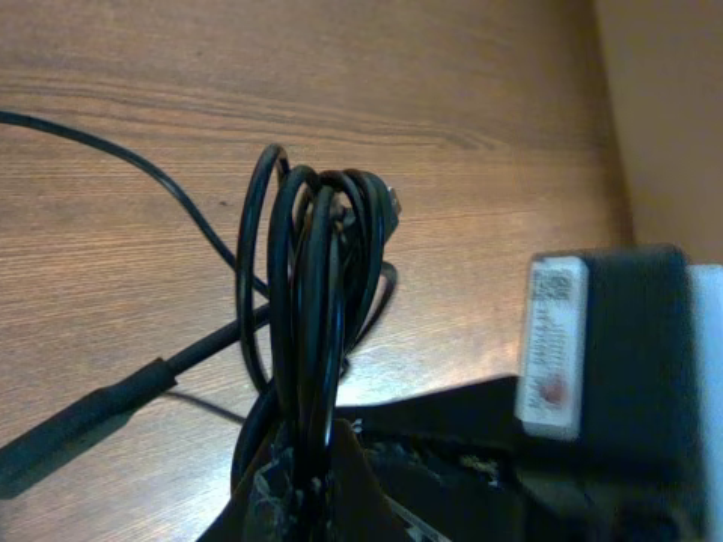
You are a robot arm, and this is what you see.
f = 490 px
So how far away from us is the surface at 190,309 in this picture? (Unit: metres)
0.316 m
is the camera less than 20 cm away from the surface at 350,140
no
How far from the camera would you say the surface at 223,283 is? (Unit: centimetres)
33.4 cm
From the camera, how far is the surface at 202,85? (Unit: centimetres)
33.8 cm
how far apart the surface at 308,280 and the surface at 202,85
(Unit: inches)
11.8 in
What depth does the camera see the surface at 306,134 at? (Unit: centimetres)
39.6 cm
